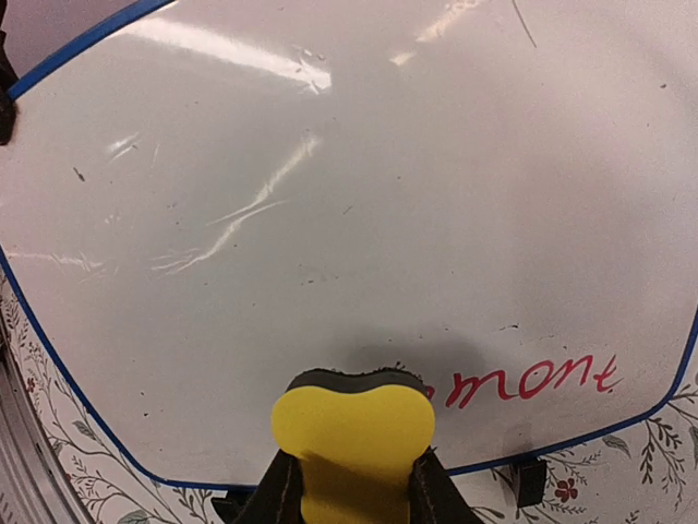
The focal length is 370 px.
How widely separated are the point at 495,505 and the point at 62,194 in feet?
0.783

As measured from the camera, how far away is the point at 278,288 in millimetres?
113

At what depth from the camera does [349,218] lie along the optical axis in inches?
4.07

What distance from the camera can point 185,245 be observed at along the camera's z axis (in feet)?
0.351

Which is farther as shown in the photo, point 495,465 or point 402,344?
point 495,465

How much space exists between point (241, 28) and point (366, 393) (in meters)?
0.095

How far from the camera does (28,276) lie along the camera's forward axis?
0.112 metres

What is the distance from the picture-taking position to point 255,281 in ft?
0.367

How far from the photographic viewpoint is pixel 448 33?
0.082m

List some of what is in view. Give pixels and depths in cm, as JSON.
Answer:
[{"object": "whiteboard", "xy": [328, 209], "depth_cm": 10.2}, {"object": "eraser", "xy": [351, 431], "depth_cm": 7.8}]

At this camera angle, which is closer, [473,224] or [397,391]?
[397,391]

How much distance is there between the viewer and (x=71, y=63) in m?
0.081

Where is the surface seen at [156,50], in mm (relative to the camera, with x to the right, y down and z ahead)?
(-54, -58, 82)

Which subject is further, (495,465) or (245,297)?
(495,465)

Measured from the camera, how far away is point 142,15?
0.255 feet

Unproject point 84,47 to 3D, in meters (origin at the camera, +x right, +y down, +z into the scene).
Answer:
(-0.081, -0.064, 0.080)

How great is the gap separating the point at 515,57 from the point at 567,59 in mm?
17

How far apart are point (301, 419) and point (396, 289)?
50 millimetres
